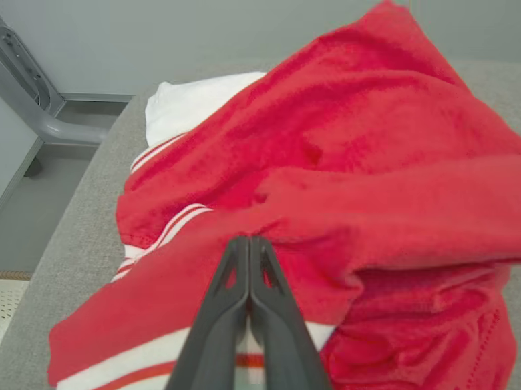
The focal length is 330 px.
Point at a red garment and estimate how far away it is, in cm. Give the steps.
Position in the image: (355, 162)
Endpoints: (137, 170), (509, 327)
Span in pixels = sqrt((509 - 137)^2 + (327 - 170)^2) = 404 px
Physical span: about 19.7 cm
Distance from the camera = focal length * physical span / span in pixels = 330 * 19.7 / 404 = 16.1 cm
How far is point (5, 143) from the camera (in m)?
0.597
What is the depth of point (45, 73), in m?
0.694
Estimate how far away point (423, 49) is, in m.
0.180
